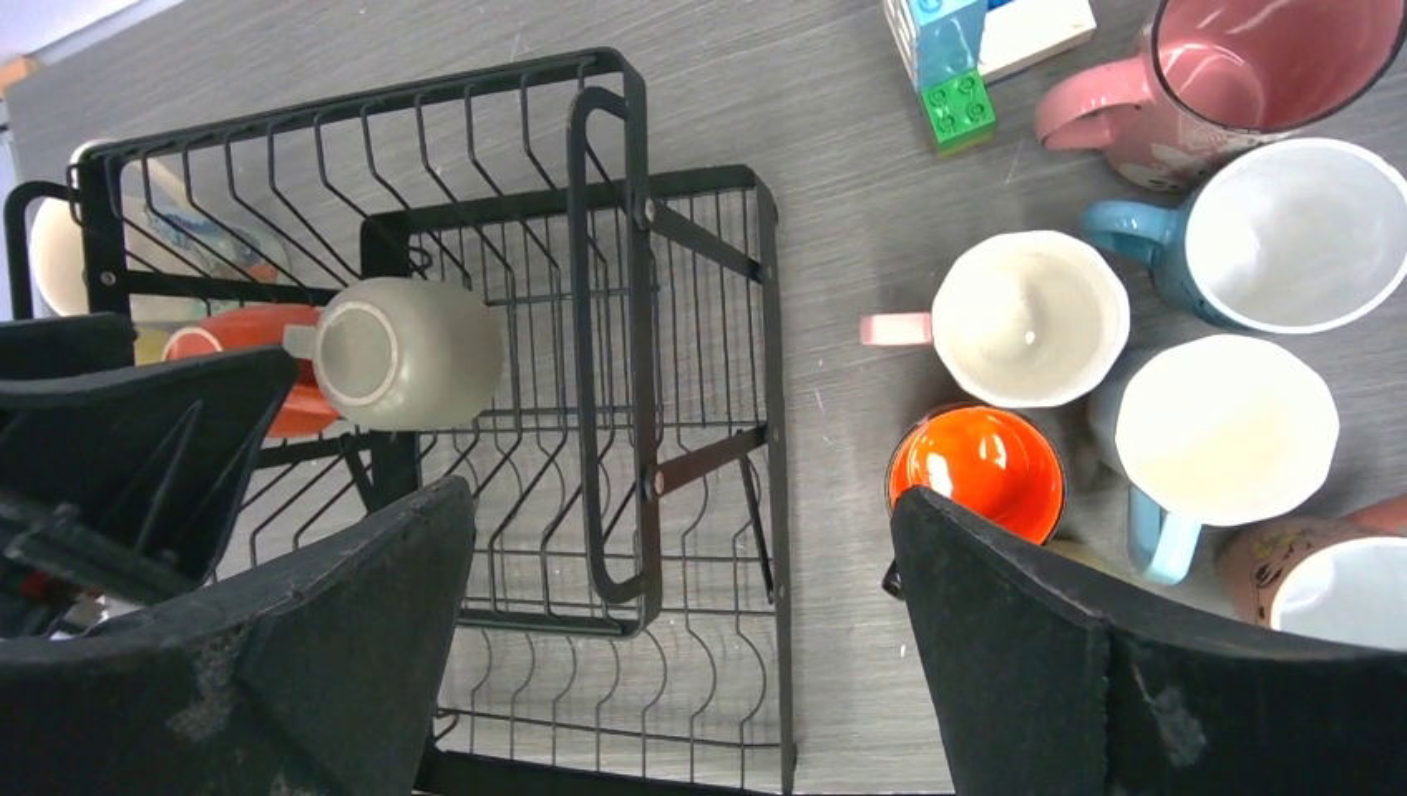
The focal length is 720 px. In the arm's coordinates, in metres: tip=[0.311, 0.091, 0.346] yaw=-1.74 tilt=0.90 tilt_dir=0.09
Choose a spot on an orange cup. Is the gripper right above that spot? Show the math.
Orange cup: at (246, 327)
Spot straight below the gripper: (848, 424)
Error right in the picture ≈ -0.229 m
Error up in the picture ≈ 0.049 m
Picture right, in the arm's axes = (cos(yaw), sin(yaw)) = (cos(-1.74), sin(-1.74)) = (-0.168, -0.986)
Picture up, in the arm's axes = (-sin(yaw), cos(yaw)) = (0.986, -0.168)
Move = error right · picture right + error up · picture up = -0.229 · (-0.168, -0.986) + 0.049 · (0.986, -0.168) = (0.087, 0.218) m
New position = tip + move = (0.311, 0.091) + (0.087, 0.218) = (0.398, 0.309) m
Distance to move = √(0.087² + 0.218²) = 0.235 m
Lined up (within 0.02 m)? 0.235 ≥ 0.02, so no
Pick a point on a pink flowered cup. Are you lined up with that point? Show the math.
Pink flowered cup: at (1248, 67)
Spot straight below the gripper: (848, 424)
Error right in the picture ≈ 0.200 m
Error up in the picture ≈ 0.180 m
Picture right, in the arm's axes = (cos(yaw), sin(yaw)) = (cos(-1.74), sin(-1.74)) = (-0.168, -0.986)
Picture up, in the arm's axes = (-sin(yaw), cos(yaw)) = (0.986, -0.168)
Move = error right · picture right + error up · picture up = 0.200 · (-0.168, -0.986) + 0.180 · (0.986, -0.168) = (0.144, -0.227) m
New position = tip + move = (0.311, 0.091) + (0.144, -0.227) = (0.455, -0.136) m
Distance to move = √(0.144² + (-0.227)²) = 0.269 m
Lined up (within 0.02 m)? 0.269 ≥ 0.02, so no
